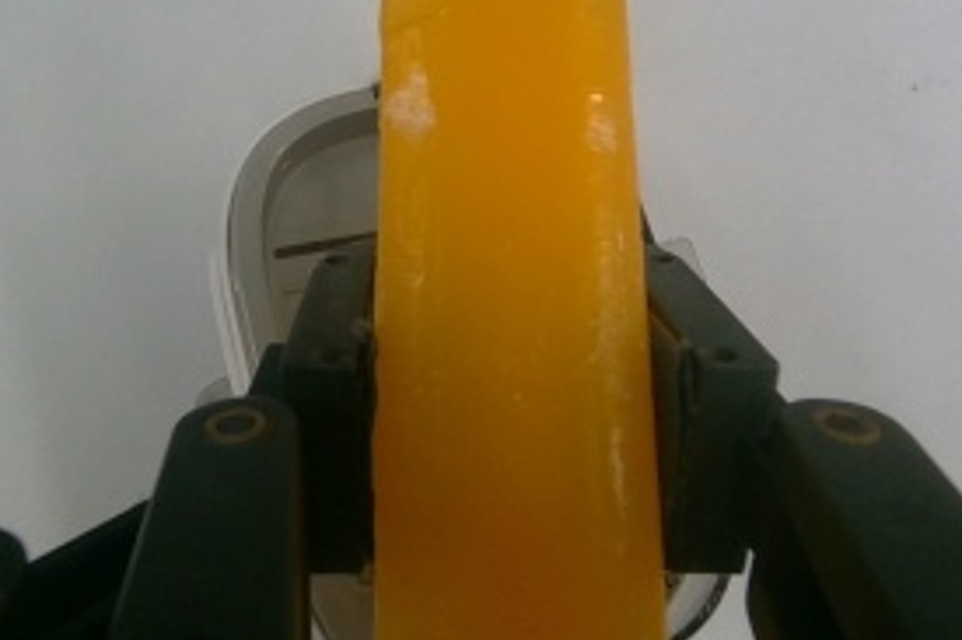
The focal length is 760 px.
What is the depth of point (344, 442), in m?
0.078
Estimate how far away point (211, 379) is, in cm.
19.6
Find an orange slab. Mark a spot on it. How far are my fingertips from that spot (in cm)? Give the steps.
Where the fingertips would meet: at (489, 302), depth ≈ 11.2 cm
Orange slab: at (505, 274), depth ≈ 8.2 cm
Forward = object depth - fingertip depth = 8.2 - 11.2 = -3.0 cm
Right of the fingertips ≈ -0.1 cm
Down from the fingertips ≈ -0.5 cm
Straight-line distance = √(forward² + right² + down²) = √((-3.0)² + (-0.1)² + (-0.5)²) = 3.0 cm
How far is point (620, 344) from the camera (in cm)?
8.1
